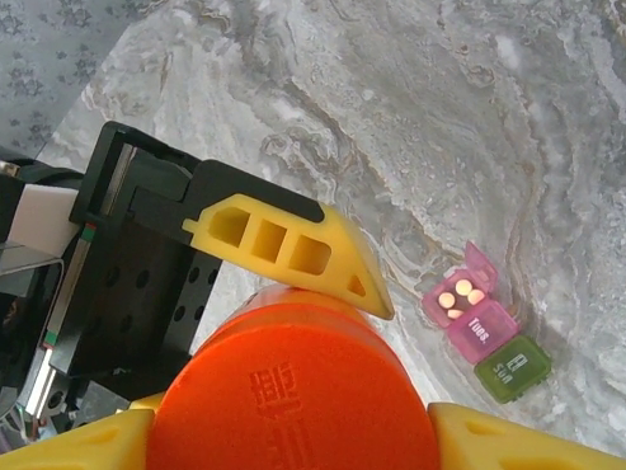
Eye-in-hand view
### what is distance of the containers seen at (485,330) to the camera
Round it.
It's 33 centimeters away.

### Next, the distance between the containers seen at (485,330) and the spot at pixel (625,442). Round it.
Straight line: 10 centimeters.

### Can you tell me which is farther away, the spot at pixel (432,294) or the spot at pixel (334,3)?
The spot at pixel (334,3), it's more distant.

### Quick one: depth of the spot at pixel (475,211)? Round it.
37 centimeters or so.

